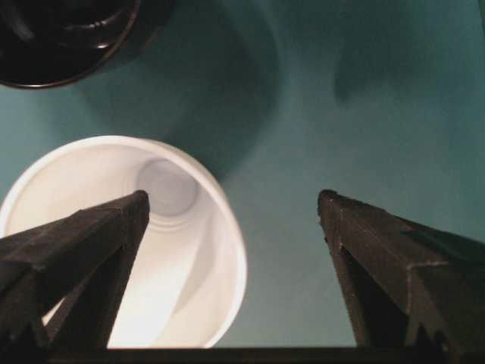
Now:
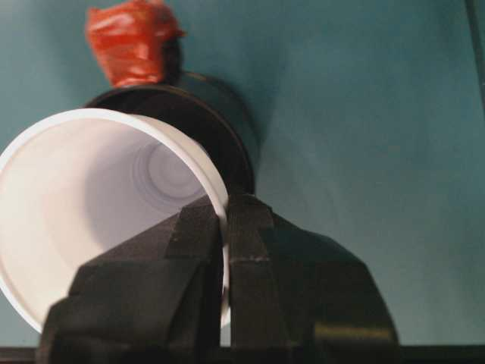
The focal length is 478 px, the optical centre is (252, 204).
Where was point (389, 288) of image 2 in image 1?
[359, 159]
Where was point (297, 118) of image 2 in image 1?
out of view
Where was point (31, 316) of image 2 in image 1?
out of view
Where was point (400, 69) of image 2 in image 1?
out of view
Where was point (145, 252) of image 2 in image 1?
on the gripper
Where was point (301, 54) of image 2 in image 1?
out of view
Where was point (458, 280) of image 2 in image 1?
[440, 146]
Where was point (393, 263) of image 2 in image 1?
[362, 126]
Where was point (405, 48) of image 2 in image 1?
out of view
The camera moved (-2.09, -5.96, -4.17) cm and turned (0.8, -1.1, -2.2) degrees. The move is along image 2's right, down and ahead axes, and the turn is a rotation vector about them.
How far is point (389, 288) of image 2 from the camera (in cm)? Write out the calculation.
Match in image 1: (359, 159)
Lens distortion: small
With the camera's turn undone = (359, 159) rotated by (-0.8, 1.1, 2.2) degrees = (370, 170)
Parallax in y = 170 - 288 = -118 px
Pixels from centre = 170 - 204 = -34 px
Depth = (focal length * move down - pixels from centre * move ahead) / parallax = (478 * (-5.96) - (-34) * (-4.17)) / (-118) = (-2848.88 - 141.78) / (-118) = -2990.66 / (-118) = 25.3 cm
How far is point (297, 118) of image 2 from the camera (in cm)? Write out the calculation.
Match in image 1: out of view, so can't triangulate
Estimated depth ~ 22.2 cm
